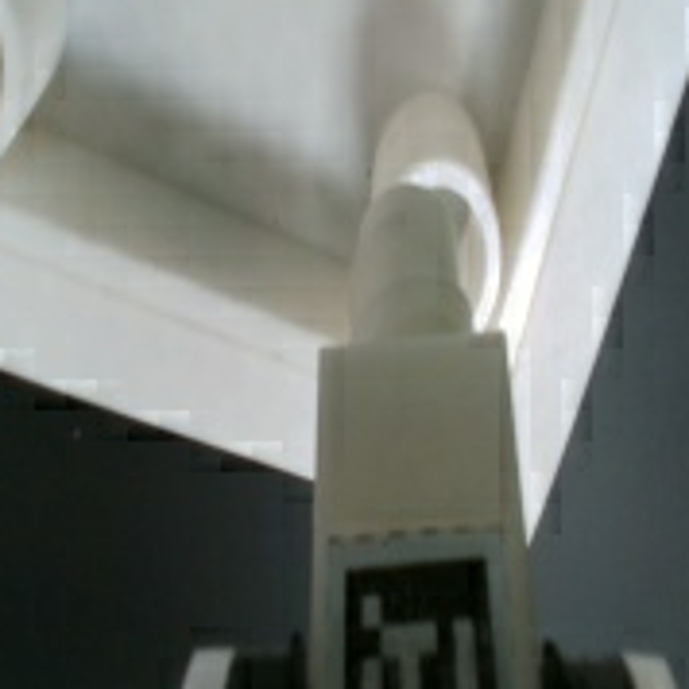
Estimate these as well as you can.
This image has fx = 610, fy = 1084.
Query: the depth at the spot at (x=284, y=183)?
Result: Around 169 millimeters.
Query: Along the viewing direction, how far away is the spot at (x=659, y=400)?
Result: The spot at (x=659, y=400) sits about 198 millimeters away.
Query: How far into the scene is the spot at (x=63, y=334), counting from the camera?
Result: It's about 157 millimeters away.
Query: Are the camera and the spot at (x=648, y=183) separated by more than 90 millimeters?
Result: Yes.
